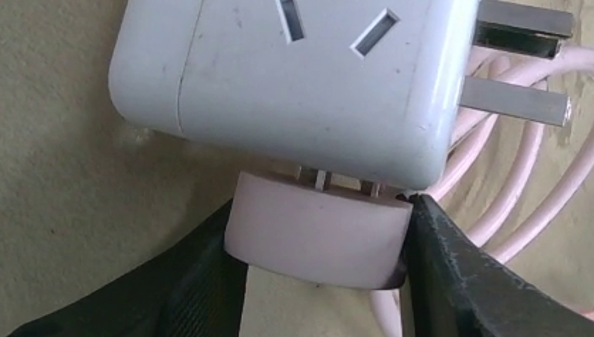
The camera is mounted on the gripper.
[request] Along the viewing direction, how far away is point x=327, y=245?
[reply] Around 10.7 cm.
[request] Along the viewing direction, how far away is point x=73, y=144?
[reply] Around 13.5 cm.
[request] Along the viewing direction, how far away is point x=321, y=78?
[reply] Around 9.3 cm.
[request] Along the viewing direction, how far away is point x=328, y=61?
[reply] Around 9.3 cm.
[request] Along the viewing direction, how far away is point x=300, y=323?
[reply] Around 18.2 cm.
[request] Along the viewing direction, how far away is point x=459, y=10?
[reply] Around 9.1 cm.
